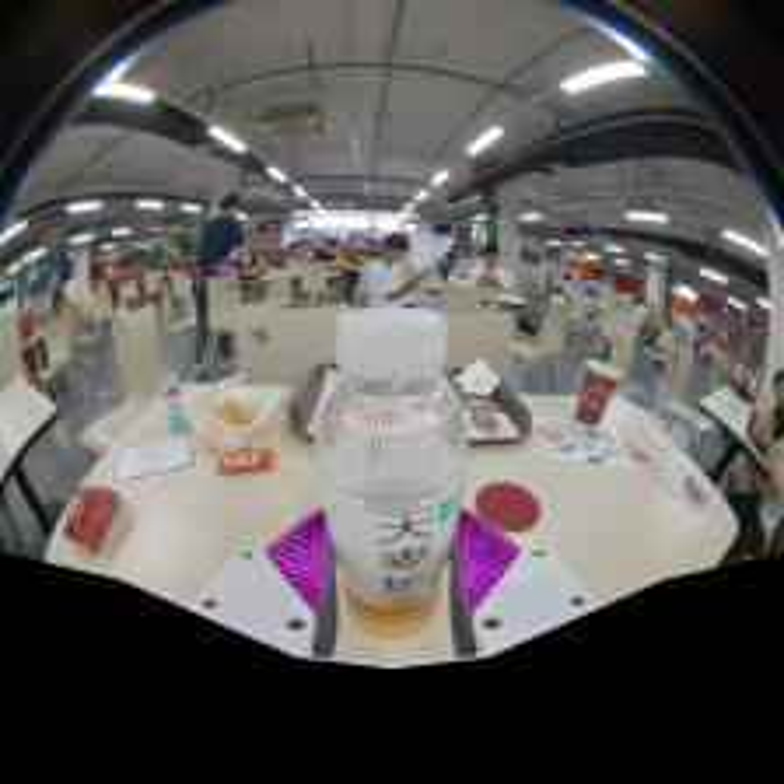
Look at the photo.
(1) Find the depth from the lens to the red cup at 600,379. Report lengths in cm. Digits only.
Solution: 50.9
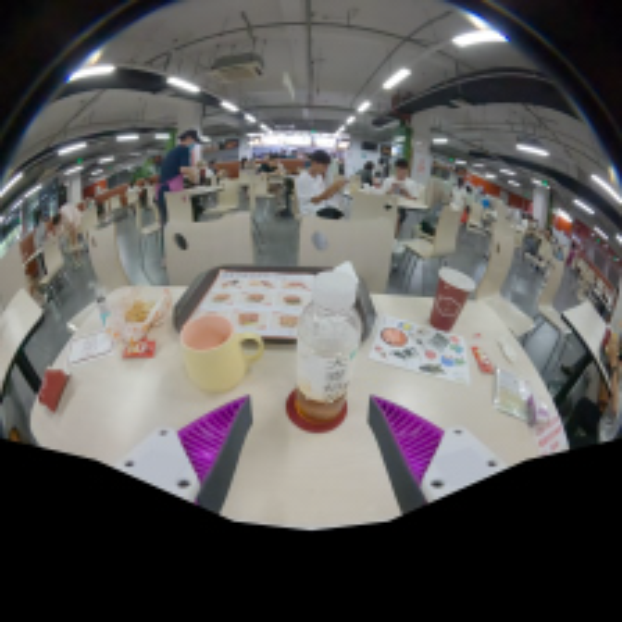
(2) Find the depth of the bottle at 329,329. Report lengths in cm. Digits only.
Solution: 22.6
